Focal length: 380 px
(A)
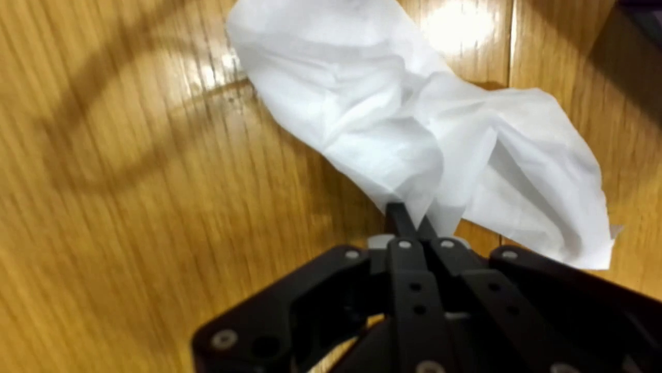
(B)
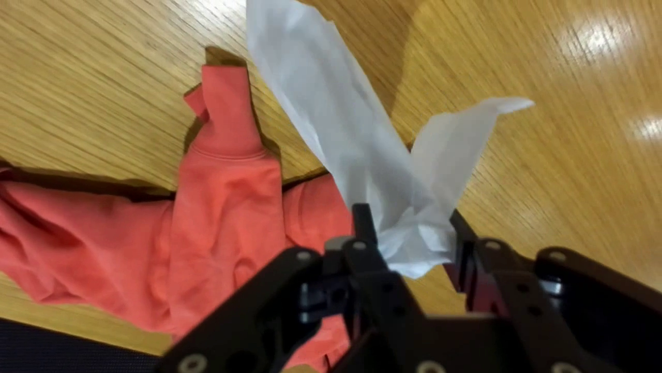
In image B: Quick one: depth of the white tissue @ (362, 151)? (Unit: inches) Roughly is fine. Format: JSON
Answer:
{"answer_in": 7}
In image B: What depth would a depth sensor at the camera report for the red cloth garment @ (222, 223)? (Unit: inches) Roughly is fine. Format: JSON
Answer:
{"answer_in": 14}
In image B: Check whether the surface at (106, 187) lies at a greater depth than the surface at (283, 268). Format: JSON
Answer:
{"answer": true}
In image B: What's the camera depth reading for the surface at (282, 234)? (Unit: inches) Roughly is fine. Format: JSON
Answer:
{"answer_in": 15}
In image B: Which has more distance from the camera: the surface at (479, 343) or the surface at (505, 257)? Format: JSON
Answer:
{"answer": "surface at (505, 257)"}
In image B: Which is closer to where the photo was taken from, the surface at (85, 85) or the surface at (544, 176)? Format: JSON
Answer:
{"answer": "surface at (85, 85)"}
